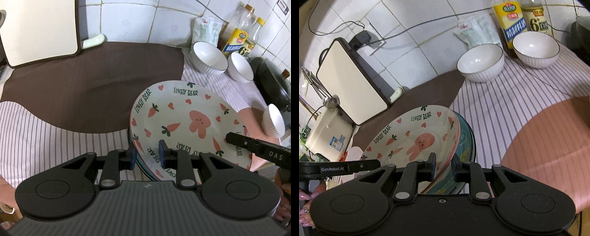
Input: distance camera the brown mat at x=82, y=87
Round it.
Output: About 26 cm from the camera.
Input: Guess how far the top plate at x=181, y=116 is from the lens. Round it.
Output: Maybe 20 cm.
Input: Distance between the brown mat at x=82, y=87 and the spot at pixel x=205, y=77 please
Round it.
Output: Best guess: 32 cm.
Input: how far the top plate at x=181, y=116 from the spot at pixel x=214, y=7
Round it.
Output: Best guess: 36 cm.
